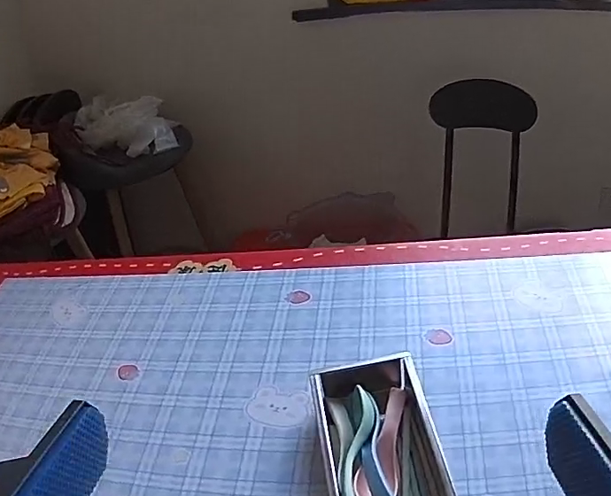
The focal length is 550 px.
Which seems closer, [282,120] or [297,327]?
[297,327]

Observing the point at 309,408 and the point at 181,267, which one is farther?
the point at 181,267

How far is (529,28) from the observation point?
1197mm

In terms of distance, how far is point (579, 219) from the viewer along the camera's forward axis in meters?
1.48

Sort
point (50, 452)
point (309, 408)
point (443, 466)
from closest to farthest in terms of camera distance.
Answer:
1. point (50, 452)
2. point (443, 466)
3. point (309, 408)

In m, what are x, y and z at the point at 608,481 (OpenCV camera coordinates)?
(0.053, 0.041, 0.078)

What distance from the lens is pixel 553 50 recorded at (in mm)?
1217

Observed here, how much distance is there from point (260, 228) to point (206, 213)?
16.4 cm

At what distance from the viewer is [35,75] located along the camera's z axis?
4.527 feet

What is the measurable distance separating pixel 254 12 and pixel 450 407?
108.9 centimetres

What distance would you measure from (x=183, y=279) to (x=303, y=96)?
30.31 inches

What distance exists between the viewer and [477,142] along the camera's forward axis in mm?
1329

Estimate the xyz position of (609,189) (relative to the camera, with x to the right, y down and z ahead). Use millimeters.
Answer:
(889, -170, 1413)

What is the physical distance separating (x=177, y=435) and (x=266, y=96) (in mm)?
1029

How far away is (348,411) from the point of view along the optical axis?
0.50 metres

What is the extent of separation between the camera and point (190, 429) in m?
0.53

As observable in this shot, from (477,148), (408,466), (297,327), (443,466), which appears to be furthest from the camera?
(477,148)

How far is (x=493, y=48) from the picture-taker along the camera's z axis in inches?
48.68

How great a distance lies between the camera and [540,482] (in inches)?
16.19

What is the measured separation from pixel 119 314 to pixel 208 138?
33.17 inches

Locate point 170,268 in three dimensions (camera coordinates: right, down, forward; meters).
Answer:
(-0.193, 0.030, 0.764)

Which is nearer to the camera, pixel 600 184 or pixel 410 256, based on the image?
pixel 410 256

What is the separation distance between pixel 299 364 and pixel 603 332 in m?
0.34
